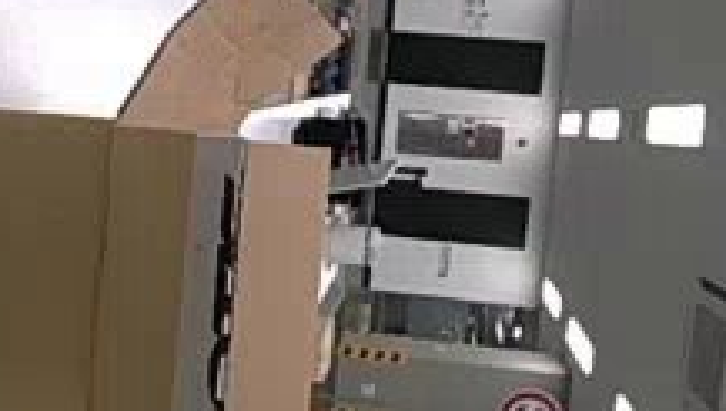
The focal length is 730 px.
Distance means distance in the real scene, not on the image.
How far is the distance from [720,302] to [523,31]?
7177 millimetres

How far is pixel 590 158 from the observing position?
8338 mm

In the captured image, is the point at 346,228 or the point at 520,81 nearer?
the point at 346,228

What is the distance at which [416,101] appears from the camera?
36.402ft

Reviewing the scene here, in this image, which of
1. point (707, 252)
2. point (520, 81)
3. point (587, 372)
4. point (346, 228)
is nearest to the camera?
point (346, 228)

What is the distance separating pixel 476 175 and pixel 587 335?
393.9cm

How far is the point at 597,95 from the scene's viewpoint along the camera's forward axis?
824.9 cm

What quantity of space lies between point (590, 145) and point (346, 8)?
4036mm

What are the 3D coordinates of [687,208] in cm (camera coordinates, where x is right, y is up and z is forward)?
(225.8, -2.0, 500.4)

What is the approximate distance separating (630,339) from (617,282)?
2.322ft

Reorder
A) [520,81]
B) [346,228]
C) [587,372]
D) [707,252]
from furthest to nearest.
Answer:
[520,81], [587,372], [707,252], [346,228]

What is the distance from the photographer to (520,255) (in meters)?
11.063

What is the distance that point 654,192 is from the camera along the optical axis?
19.071 ft

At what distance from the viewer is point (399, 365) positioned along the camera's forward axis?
28.105ft

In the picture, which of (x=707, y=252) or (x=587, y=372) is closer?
(x=707, y=252)

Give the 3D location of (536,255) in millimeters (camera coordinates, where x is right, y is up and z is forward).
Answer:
(2638, -751, 11012)

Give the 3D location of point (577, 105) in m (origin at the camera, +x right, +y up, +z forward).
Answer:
(2.817, 1.330, 9.437)

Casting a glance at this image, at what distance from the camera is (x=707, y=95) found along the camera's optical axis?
4811 millimetres

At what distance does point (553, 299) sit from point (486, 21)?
417.1 cm

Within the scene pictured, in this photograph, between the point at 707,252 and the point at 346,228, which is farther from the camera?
the point at 707,252

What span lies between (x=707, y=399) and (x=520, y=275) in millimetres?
6853

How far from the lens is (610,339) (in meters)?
6.715

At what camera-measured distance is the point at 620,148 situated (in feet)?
22.948
